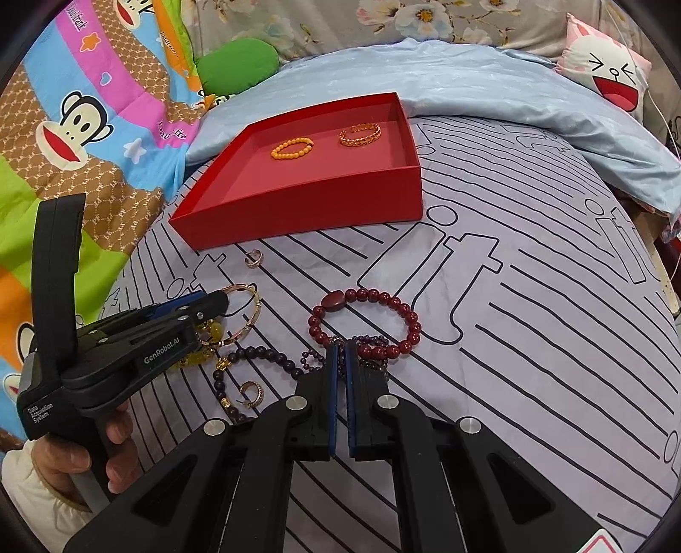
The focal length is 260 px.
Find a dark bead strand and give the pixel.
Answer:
[255, 355]

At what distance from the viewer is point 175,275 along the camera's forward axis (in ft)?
0.817

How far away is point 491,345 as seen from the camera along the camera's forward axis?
135 mm

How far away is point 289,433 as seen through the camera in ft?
0.221

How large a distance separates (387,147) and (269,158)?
0.174 m

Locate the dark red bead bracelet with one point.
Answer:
(365,320)

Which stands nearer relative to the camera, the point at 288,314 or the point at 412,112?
the point at 288,314

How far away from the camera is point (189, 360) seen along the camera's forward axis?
0.584 feet

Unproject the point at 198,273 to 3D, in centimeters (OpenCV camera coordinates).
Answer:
(-14.5, -1.3, 23.8)

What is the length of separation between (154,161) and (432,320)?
59.8 cm

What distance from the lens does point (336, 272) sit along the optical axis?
7.62 inches

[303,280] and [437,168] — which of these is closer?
[303,280]

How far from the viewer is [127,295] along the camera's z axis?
0.258 metres

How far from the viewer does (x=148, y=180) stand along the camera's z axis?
39.1 centimetres

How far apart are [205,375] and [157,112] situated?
65.1cm

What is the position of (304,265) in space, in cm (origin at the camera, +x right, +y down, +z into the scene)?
(-3.0, -1.6, 20.5)

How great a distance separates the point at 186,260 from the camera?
0.260 meters

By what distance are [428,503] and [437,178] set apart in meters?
0.254
